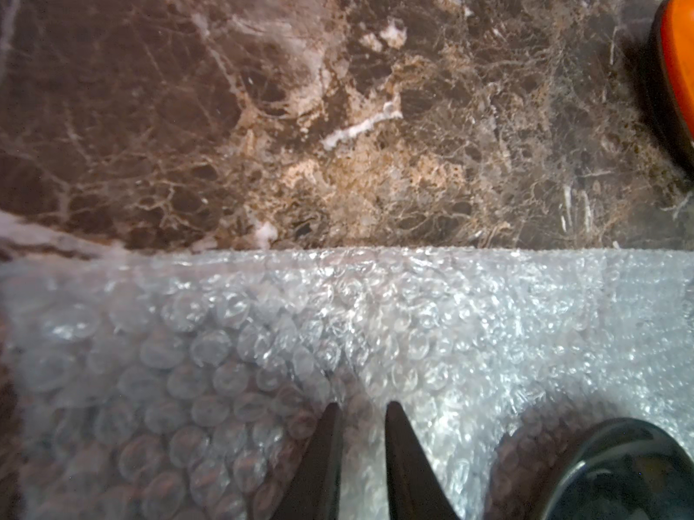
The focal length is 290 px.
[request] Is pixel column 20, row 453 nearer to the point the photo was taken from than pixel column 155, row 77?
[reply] yes
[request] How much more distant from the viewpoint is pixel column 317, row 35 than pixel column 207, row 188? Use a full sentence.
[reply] The depth gap between pixel column 207, row 188 and the farther pixel column 317, row 35 is 2.2 cm.
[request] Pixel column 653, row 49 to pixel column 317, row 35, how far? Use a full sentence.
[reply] As the crow flies, pixel column 653, row 49 to pixel column 317, row 35 is 26.2 cm.
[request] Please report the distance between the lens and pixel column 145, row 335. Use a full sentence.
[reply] Measured from the camera, pixel column 145, row 335 is 8.8 cm away.
